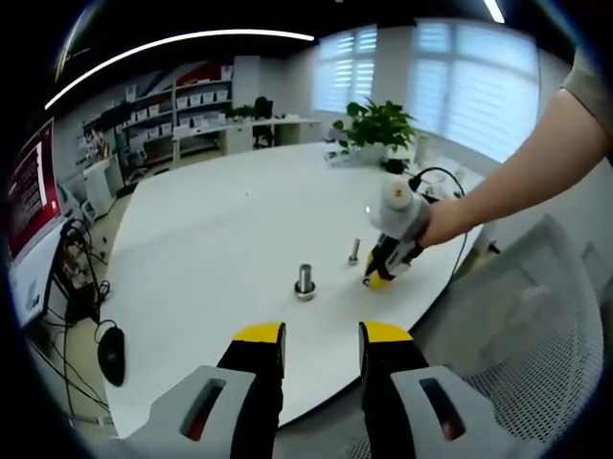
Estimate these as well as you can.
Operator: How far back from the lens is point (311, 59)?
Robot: 3.4 m
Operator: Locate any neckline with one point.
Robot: not in frame
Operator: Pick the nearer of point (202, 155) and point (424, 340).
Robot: point (424, 340)
